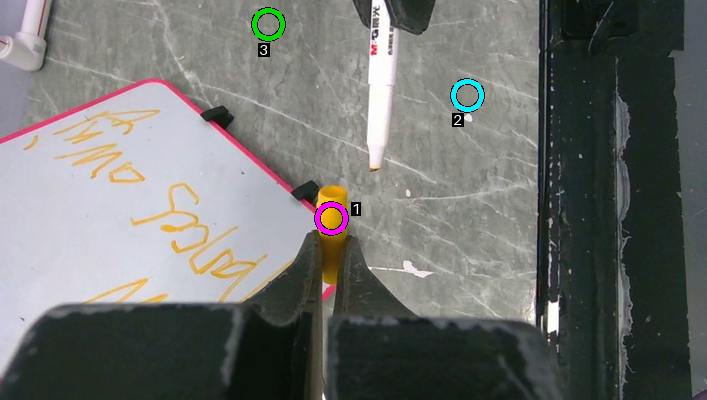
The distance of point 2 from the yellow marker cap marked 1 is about 0.326 meters.
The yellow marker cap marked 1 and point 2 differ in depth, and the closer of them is the yellow marker cap marked 1.
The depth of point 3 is 0.466 meters.
